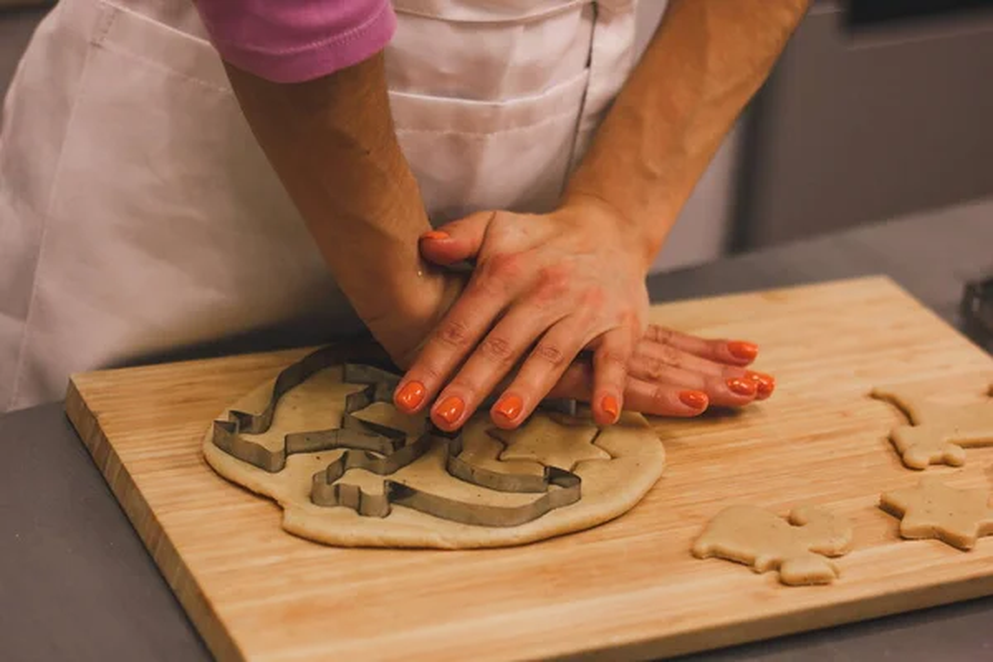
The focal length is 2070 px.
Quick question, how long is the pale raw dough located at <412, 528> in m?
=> around 0.195 m
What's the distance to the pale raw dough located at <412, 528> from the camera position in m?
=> around 0.857 m
